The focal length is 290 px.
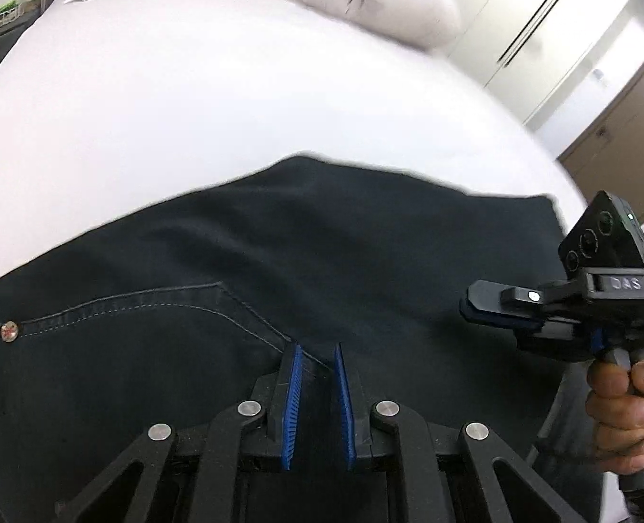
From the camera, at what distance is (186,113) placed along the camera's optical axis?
0.725 ft

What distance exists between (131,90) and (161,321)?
0.26 metres

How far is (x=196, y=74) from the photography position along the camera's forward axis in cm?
26.8

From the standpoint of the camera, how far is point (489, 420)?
5.48 inches

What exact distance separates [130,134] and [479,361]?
303mm

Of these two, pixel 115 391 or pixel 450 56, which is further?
pixel 450 56

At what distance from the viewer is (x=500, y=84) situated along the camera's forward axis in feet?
4.46

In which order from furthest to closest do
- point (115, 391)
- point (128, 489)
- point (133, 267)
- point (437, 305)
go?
1. point (437, 305)
2. point (133, 267)
3. point (115, 391)
4. point (128, 489)

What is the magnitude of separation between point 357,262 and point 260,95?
229 mm

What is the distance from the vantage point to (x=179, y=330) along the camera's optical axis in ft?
0.37

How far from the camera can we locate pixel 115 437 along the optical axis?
0.08m

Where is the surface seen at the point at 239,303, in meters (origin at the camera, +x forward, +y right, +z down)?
(0.130, -0.038, 0.019)

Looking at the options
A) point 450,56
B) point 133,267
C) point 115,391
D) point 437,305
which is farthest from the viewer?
point 450,56

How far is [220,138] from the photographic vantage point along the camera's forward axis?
0.22m

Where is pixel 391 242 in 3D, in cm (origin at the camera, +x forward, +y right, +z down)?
(17.6, 4.2, -1.2)

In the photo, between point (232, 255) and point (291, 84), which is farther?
point (291, 84)

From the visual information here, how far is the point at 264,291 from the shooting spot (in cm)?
13.5

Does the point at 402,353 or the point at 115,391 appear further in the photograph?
the point at 402,353

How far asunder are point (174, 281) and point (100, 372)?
0.05 metres

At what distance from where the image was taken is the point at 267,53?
362 mm

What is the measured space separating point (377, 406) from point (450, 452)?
1.00 inches

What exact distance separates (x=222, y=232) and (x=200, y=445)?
0.10 meters

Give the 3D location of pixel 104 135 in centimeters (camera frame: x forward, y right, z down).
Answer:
(17.6, -17.6, -10.7)
